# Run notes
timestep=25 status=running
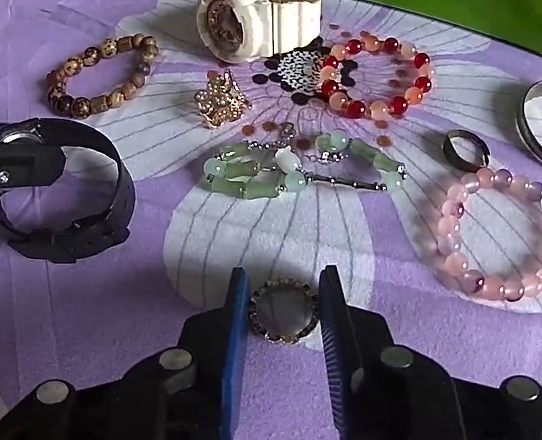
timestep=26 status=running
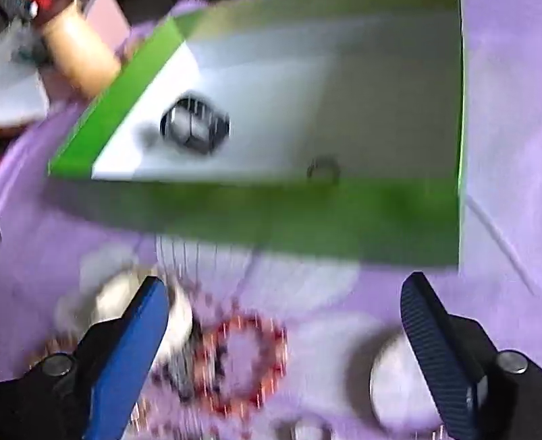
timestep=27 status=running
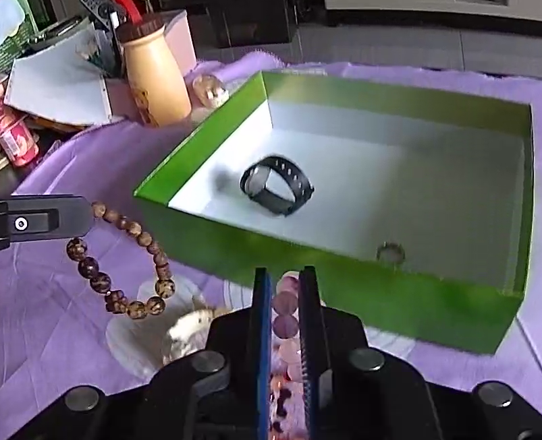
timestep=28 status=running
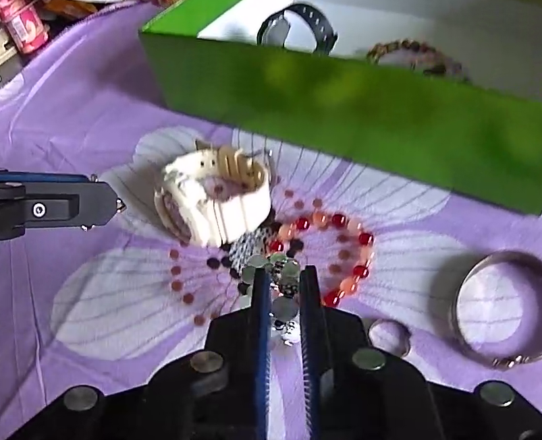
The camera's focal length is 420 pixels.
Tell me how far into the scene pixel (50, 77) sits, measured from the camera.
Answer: Around 0.398 m.
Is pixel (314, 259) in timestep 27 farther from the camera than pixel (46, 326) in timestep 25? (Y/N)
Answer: Y.
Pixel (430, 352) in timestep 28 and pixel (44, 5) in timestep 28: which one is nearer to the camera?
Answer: Pixel (430, 352) in timestep 28.
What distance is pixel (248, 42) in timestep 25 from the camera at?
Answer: Around 0.177 m.
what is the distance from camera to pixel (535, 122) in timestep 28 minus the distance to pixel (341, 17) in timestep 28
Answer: Around -0.203 m.
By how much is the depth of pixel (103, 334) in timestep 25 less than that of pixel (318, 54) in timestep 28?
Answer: 0.066 m.
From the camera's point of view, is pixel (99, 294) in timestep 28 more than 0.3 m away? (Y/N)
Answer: N.
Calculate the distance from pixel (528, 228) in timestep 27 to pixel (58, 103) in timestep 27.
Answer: Around 0.542 m.
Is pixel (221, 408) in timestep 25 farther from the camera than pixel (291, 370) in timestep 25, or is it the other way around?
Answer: Pixel (291, 370) in timestep 25.
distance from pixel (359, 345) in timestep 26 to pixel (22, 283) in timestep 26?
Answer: Around 0.297 m.
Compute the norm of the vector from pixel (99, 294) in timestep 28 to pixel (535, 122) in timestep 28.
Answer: Around 0.242 m.
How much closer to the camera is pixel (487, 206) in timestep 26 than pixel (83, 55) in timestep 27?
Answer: 0.319 m.
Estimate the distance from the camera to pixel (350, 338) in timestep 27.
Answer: Around 0.089 m.
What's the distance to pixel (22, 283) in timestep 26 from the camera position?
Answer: Around 0.328 m.
